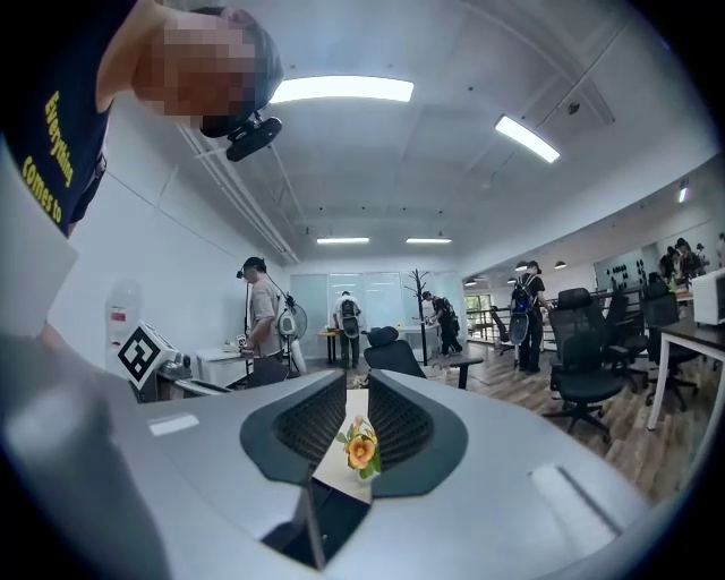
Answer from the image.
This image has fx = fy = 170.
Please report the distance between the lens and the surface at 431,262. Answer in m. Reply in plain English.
Close to 5.18 m.
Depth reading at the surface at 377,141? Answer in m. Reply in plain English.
Around 2.23 m.
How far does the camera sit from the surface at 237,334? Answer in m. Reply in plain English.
The surface at 237,334 sits about 2.48 m away.
